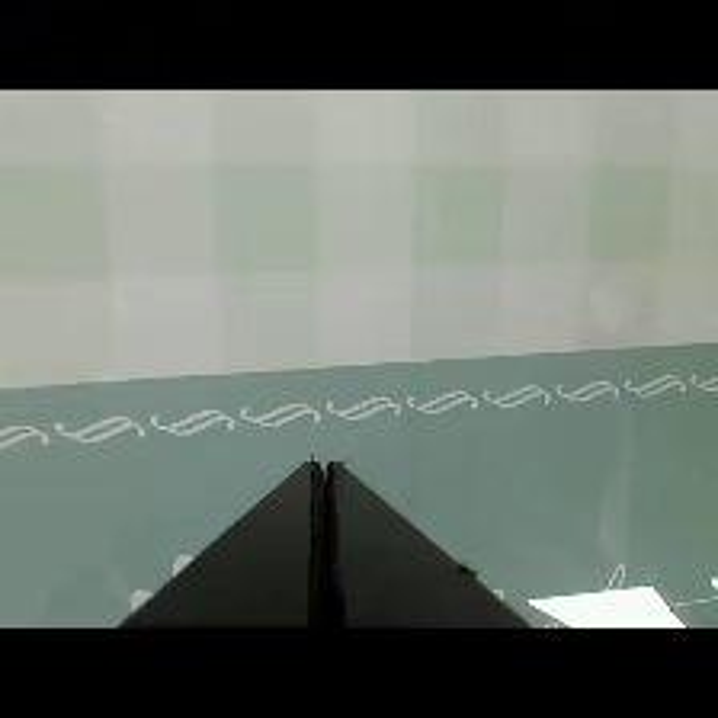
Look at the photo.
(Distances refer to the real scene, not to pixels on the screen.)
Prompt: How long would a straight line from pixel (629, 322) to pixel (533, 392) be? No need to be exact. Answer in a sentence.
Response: Pixel (629, 322) and pixel (533, 392) sit about 2 inches from each other.

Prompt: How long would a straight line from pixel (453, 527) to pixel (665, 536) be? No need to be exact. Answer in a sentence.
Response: Pixel (453, 527) and pixel (665, 536) sit about 4 inches from each other.

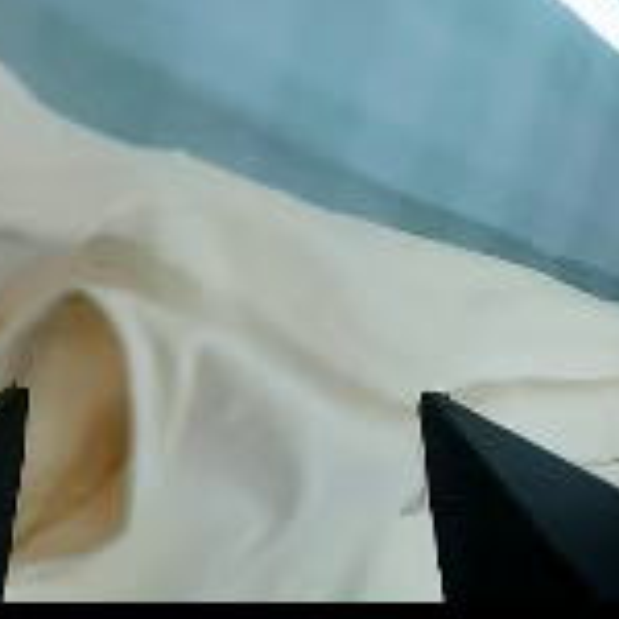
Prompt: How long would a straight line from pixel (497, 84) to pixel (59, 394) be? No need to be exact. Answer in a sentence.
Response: Pixel (497, 84) and pixel (59, 394) sit about 8 inches from each other.

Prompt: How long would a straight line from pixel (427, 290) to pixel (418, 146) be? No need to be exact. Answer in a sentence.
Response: Pixel (427, 290) and pixel (418, 146) sit about 2 inches from each other.

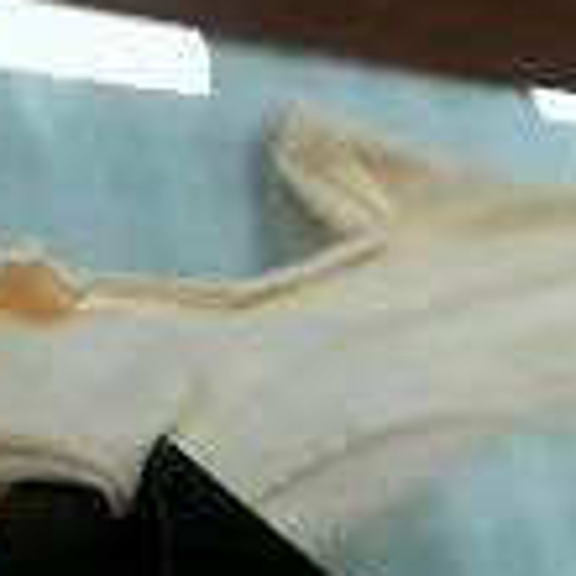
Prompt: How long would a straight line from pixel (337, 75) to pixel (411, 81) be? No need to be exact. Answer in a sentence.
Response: Pixel (337, 75) and pixel (411, 81) sit about 3 inches from each other.

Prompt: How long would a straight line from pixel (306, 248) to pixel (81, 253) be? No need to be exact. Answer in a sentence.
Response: Pixel (306, 248) and pixel (81, 253) sit about 6 inches from each other.

